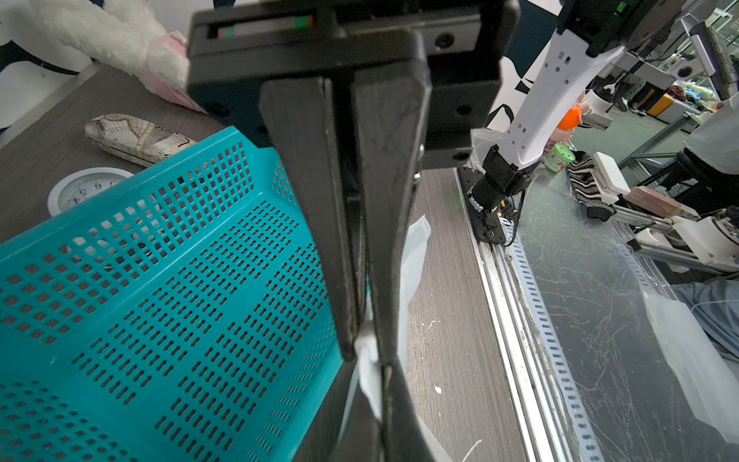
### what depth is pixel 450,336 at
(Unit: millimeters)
386 mm

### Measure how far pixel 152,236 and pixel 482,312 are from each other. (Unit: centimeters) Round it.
46 cm

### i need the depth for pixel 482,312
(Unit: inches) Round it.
17 in

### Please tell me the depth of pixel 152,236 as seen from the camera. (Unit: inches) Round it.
11 in

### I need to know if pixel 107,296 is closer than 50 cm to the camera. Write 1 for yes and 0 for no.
1

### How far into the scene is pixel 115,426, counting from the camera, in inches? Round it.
9 in

